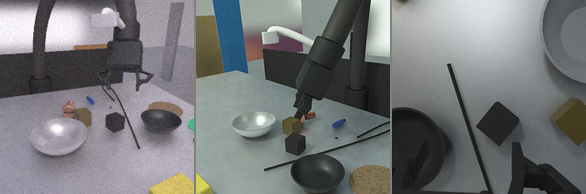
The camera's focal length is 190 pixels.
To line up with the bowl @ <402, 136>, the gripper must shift left.
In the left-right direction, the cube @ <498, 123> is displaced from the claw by 2 cm right.
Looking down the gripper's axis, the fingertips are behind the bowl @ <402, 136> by 8 cm.
